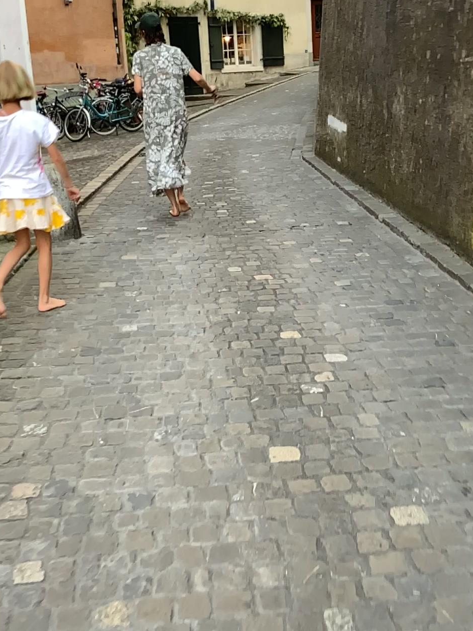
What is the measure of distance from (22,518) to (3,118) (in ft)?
7.44

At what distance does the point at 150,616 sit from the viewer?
6.78 feet

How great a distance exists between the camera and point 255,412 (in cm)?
310

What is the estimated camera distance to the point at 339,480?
2.63 metres

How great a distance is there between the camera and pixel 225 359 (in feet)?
11.8

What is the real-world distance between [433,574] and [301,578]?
0.35 m

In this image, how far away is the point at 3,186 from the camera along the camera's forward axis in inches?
158

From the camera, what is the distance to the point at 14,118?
13.1ft

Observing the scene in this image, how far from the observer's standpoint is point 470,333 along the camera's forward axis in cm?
385

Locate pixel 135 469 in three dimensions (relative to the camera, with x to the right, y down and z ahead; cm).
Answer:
(-34, 51, 273)

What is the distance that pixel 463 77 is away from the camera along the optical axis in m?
4.85

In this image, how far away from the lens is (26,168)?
4045 millimetres

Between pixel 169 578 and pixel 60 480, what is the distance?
0.64 metres

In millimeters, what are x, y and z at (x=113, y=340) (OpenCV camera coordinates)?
(-587, 121, 3837)

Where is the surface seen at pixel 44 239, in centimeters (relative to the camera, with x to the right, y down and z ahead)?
(-100, -40, 417)

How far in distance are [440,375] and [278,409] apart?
29.6 inches
